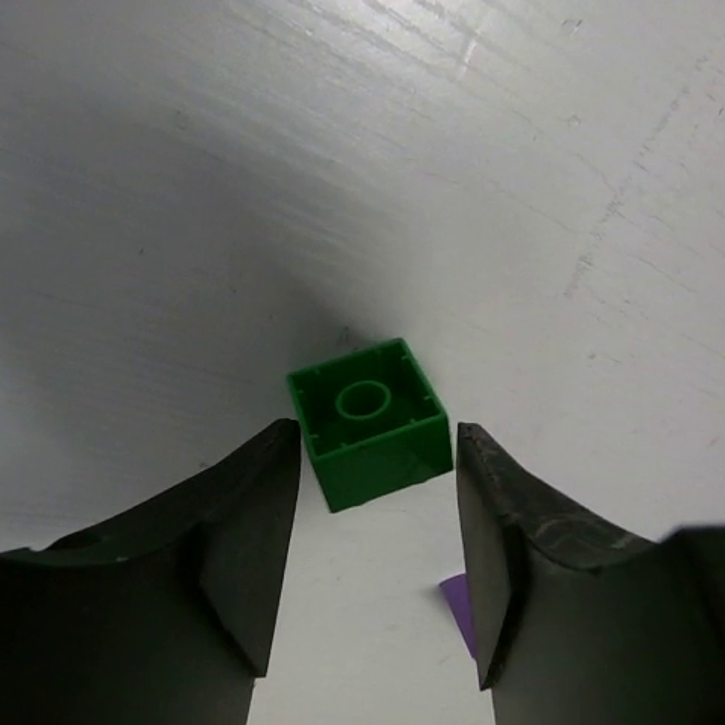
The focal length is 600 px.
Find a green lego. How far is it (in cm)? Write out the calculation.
Pixel: (367, 423)
Edge pixels: (348, 353), (397, 491)
Span in pixels = √((397 - 348)² + (491 - 353)²) = 146 px
Physical span ≈ 3.5 cm
Depth = focal length × physical span / span in pixels = 600 × 3.5 / 146 = 14.4 cm
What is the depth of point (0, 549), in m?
0.152
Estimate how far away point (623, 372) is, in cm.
19.1
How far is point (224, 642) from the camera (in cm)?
8.8
